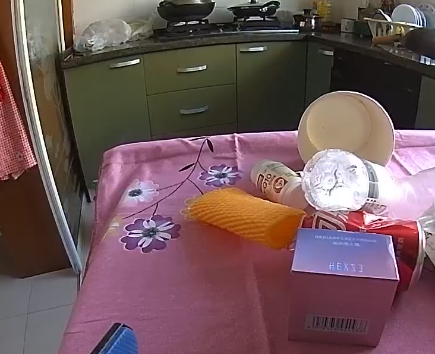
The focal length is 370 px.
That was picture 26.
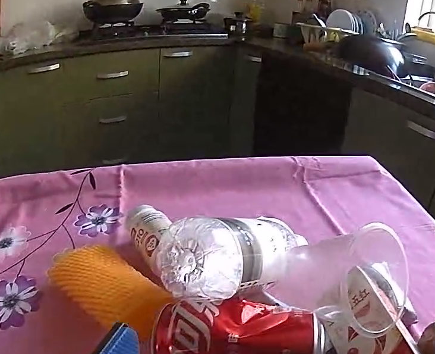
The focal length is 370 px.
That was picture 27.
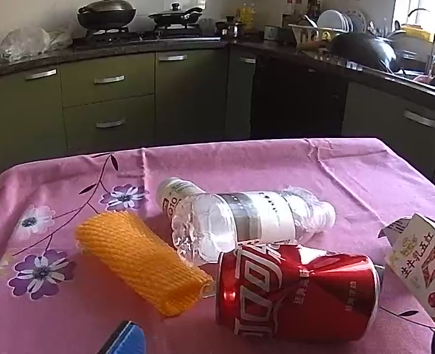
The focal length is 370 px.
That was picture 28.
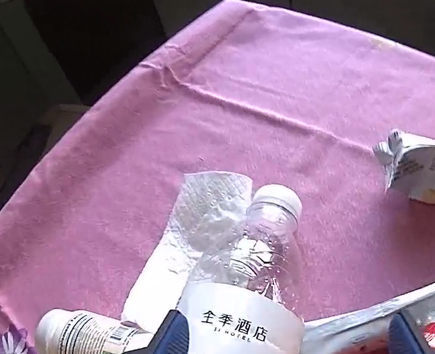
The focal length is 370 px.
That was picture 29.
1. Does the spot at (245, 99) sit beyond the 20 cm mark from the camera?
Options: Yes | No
Yes
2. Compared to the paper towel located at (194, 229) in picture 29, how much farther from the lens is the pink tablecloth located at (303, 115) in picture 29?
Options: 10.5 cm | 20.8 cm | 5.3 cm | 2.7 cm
5.3 cm
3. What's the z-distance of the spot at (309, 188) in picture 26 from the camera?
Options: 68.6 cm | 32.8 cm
32.8 cm
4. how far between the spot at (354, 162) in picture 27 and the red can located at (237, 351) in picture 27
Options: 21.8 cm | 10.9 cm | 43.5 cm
43.5 cm
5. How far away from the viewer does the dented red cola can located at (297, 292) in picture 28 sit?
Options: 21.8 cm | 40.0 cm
21.8 cm
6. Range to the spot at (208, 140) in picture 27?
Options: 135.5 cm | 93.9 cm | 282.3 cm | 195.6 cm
195.6 cm
